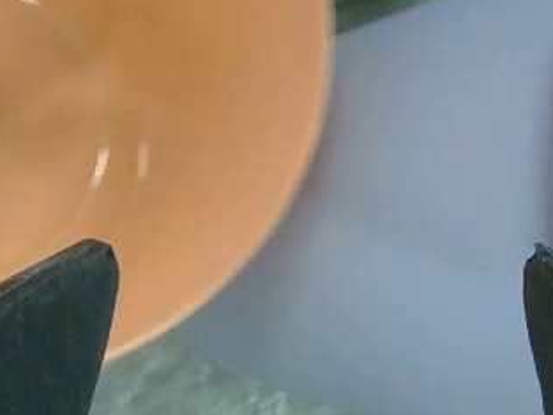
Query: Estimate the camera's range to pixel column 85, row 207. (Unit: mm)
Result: Depth: 453 mm.
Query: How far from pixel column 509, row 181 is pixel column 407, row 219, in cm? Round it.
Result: Around 5 cm.
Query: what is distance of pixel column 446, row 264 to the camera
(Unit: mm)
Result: Roughly 256 mm.
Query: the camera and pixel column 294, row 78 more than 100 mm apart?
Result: yes
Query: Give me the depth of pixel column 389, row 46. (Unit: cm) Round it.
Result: 31 cm, roughly.
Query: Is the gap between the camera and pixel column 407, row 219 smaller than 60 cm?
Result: yes
